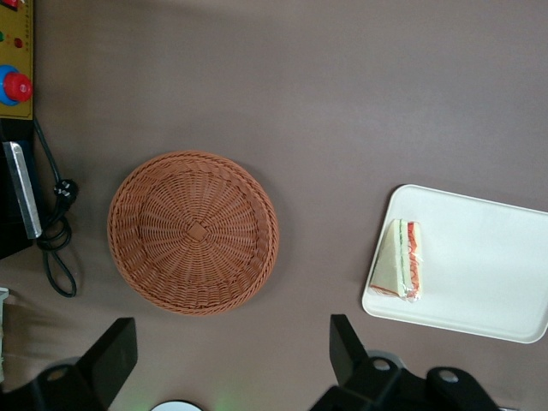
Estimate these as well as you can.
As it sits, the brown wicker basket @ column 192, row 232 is 57 mm tall.
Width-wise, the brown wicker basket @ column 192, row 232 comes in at 293 mm.
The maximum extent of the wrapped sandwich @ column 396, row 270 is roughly 141 mm.
